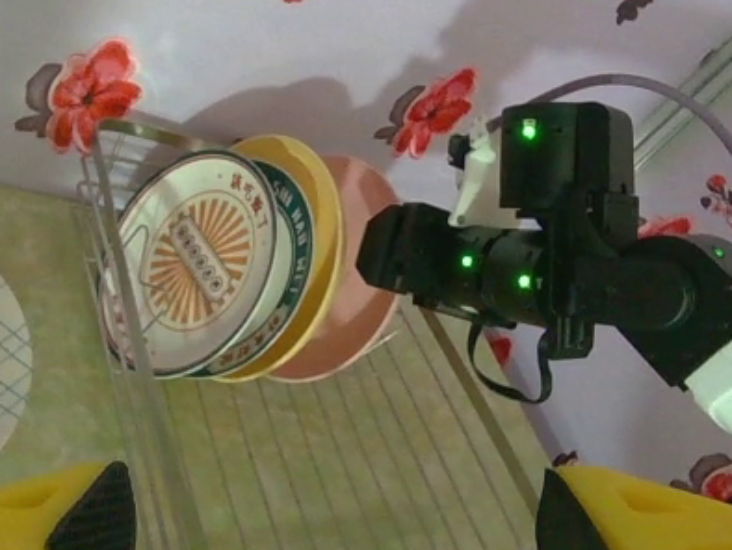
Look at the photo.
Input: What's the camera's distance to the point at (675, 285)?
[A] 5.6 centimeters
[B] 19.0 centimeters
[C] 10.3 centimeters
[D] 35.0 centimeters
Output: D
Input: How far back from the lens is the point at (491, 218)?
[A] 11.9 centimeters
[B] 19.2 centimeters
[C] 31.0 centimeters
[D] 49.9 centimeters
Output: D
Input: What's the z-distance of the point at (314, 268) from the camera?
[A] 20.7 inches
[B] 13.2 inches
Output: A
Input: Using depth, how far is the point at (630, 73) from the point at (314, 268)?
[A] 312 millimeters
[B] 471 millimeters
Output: B
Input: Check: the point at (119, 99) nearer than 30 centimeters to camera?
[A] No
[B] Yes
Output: A
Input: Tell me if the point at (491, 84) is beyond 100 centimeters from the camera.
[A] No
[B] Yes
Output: A
